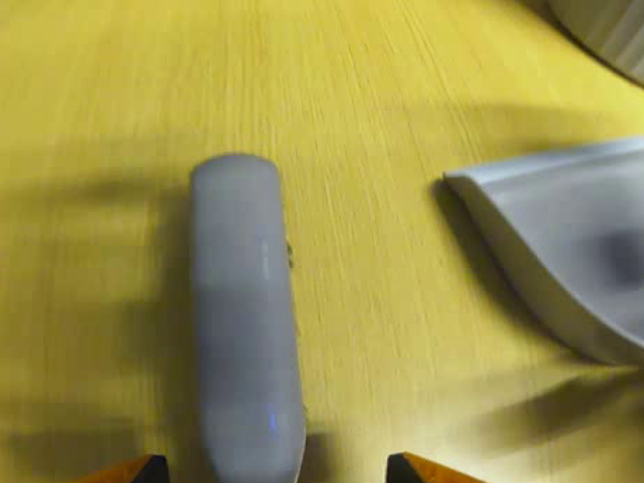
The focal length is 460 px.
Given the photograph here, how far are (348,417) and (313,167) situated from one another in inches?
5.90

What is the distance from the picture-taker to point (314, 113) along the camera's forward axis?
0.873ft

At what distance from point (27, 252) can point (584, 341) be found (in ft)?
0.982

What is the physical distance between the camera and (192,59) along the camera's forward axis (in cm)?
28.3

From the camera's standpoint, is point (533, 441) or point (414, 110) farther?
point (414, 110)

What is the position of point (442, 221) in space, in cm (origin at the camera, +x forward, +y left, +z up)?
(23.7, -6.5, 1.3)

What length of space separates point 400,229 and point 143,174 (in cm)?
14.7

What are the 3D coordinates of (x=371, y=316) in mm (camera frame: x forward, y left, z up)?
(211, -24, -41)

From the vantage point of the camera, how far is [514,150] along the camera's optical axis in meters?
0.265

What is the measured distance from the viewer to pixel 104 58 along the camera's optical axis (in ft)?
0.934

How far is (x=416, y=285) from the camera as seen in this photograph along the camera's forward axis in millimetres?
219

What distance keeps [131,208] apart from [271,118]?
103 mm

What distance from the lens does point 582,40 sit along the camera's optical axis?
1.069 ft

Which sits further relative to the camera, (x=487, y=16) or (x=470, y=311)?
(x=487, y=16)

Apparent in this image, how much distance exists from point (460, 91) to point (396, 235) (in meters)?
0.138

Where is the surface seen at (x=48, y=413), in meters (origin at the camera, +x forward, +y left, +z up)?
(0.176, 0.134, -0.096)

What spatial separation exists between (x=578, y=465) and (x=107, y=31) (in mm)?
466

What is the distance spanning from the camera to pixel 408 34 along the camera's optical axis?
312 millimetres

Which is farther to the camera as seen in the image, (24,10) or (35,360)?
(24,10)

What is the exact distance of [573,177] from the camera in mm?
252

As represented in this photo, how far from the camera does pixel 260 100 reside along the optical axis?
268 millimetres
